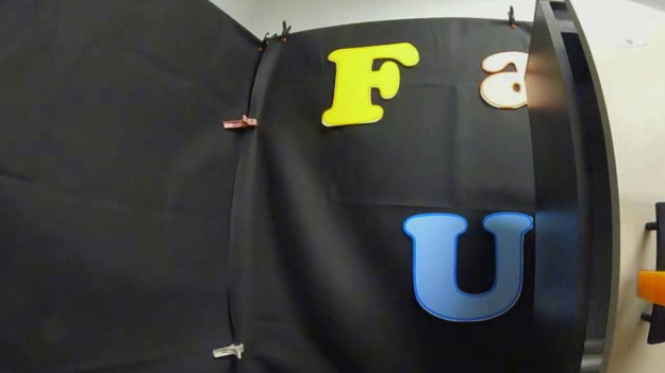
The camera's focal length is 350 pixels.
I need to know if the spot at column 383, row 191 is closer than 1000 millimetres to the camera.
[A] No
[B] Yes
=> [B]
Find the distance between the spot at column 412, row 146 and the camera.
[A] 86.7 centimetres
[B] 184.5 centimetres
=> [A]
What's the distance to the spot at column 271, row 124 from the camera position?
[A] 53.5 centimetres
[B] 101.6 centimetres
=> [B]
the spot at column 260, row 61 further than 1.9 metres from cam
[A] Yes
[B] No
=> [B]
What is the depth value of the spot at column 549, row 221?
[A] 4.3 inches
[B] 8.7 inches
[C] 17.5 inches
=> [C]
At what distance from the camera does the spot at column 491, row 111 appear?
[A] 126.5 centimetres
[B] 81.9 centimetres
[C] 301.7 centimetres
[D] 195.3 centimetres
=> [B]
